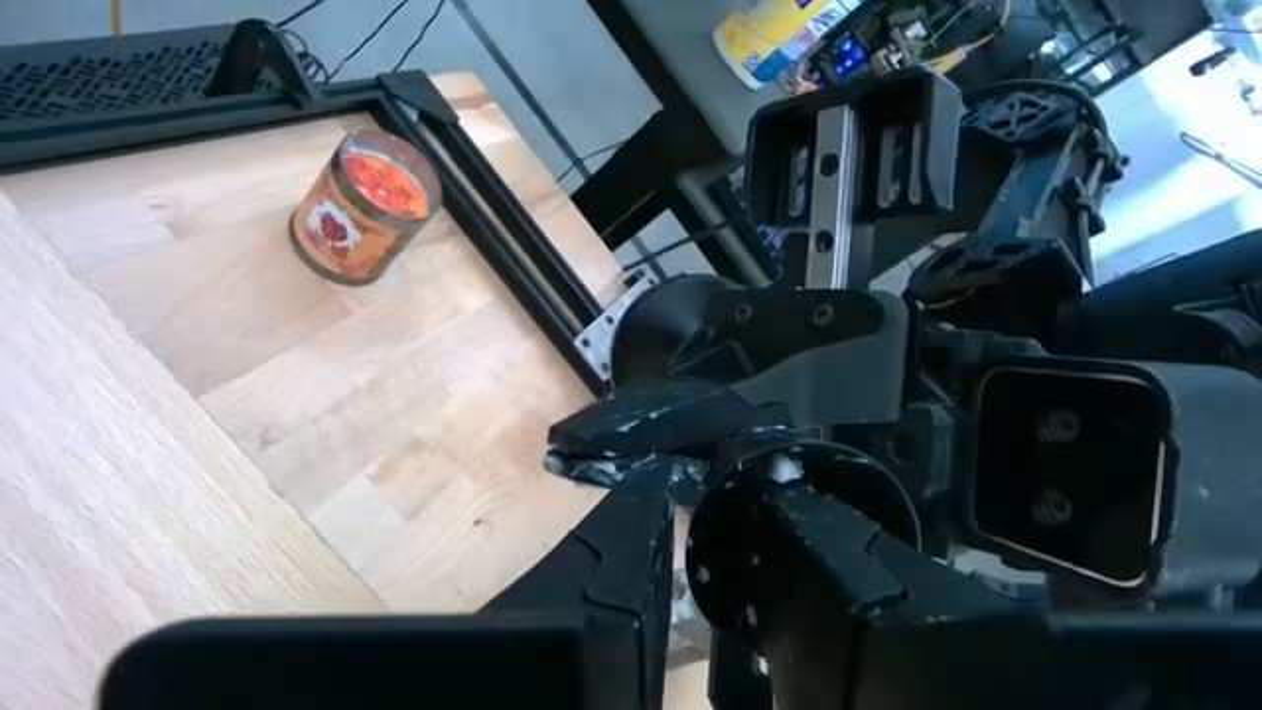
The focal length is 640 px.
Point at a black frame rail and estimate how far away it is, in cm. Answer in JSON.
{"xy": [64, 139], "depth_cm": 36.9}
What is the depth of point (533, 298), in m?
0.599
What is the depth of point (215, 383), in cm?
38.3
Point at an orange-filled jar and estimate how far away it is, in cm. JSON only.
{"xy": [369, 204], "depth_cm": 42.1}
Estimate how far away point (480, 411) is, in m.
0.515
